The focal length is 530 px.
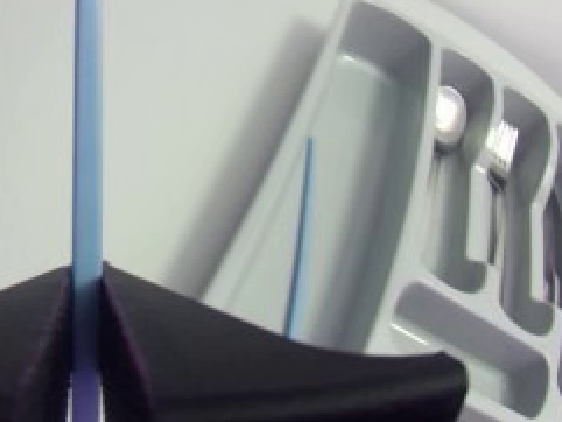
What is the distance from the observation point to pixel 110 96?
331 mm

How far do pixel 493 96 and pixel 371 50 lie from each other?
0.11 meters

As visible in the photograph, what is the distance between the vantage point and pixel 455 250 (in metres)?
0.35

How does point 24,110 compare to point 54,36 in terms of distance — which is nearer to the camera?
point 24,110

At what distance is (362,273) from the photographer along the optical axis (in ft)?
1.04

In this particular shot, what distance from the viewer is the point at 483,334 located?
0.966ft

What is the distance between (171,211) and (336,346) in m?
0.12

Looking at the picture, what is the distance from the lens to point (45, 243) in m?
0.26

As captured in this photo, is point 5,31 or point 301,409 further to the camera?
point 5,31

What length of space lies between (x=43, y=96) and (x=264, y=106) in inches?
6.21

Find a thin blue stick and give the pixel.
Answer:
(85, 24)

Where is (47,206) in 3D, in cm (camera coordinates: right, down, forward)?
(-12.6, -0.1, 27.0)

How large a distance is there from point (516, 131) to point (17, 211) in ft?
1.36

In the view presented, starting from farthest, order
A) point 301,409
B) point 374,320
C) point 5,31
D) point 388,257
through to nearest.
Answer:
point 5,31 > point 388,257 > point 374,320 > point 301,409

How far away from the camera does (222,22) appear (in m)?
0.42

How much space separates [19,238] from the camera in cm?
25.3

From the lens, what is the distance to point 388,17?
0.42 metres

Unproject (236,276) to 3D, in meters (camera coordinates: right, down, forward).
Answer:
(-0.020, 0.030, 0.247)
